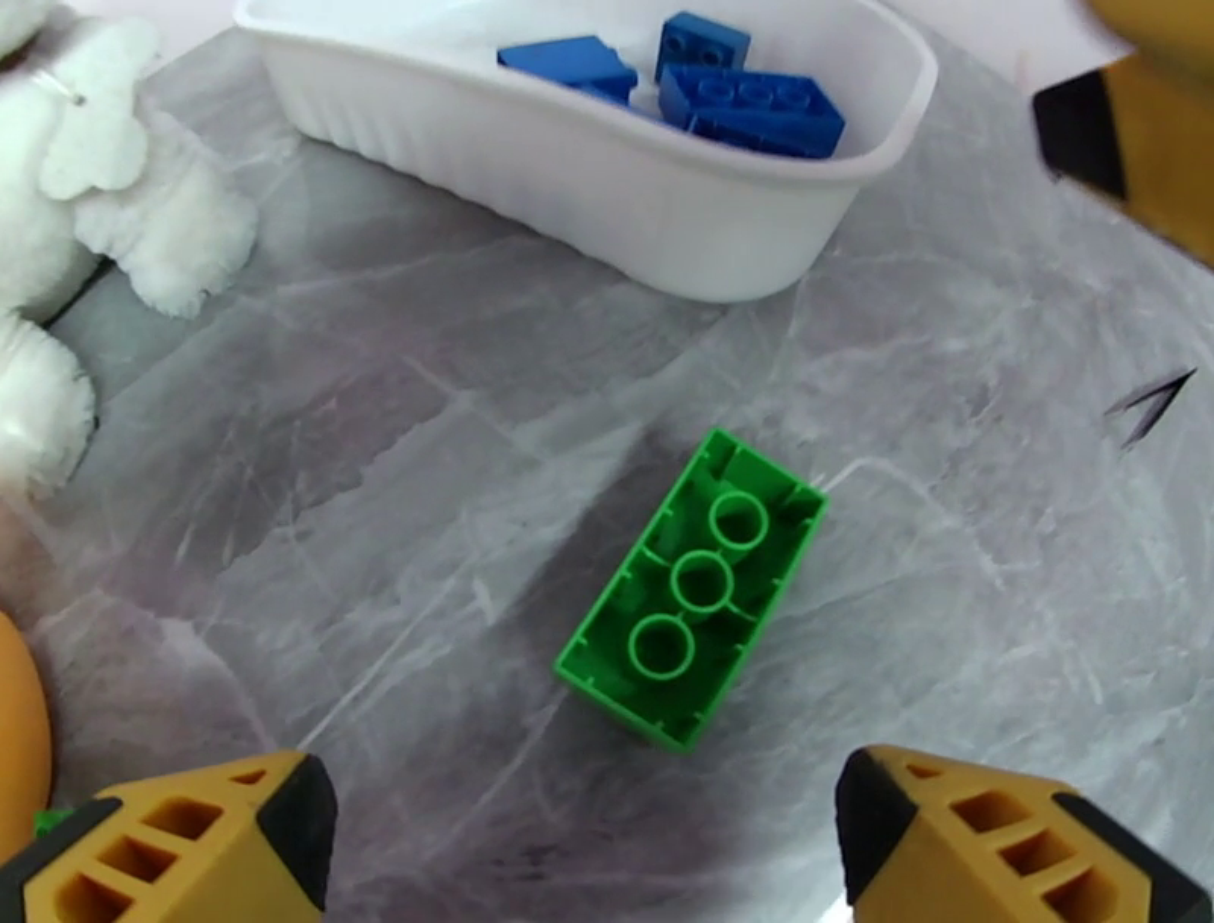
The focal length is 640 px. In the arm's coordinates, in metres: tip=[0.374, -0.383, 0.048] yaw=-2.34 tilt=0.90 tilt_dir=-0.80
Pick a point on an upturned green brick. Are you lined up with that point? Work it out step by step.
Upturned green brick: at (691, 592)
Where the gripper would land if lowered straight down: (590, 776)
Offset right in the image ≈ 0.020 m
Offset up in the image ≈ 0.039 m
Image right, in the arm's axes = (cos(yaw), sin(yaw)) = (cos(-2.34), sin(-2.34)) = (-0.696, -0.718)
Image up, in the arm's axes = (-sin(yaw), cos(yaw)) = (0.718, -0.696)
Move = offset right × image right + offset up × image up = 0.020 × (-0.696, -0.718) + 0.039 × (0.718, -0.696) = (0.014, -0.042) m
Goal = tip + move = (0.374, -0.383) + (0.014, -0.042) = (0.388, -0.425) m
Length of the move = √(0.014² + (-0.042)²) = 0.044 m
Lined up (within 0.02 m)? 0.044 ≥ 0.02, so no
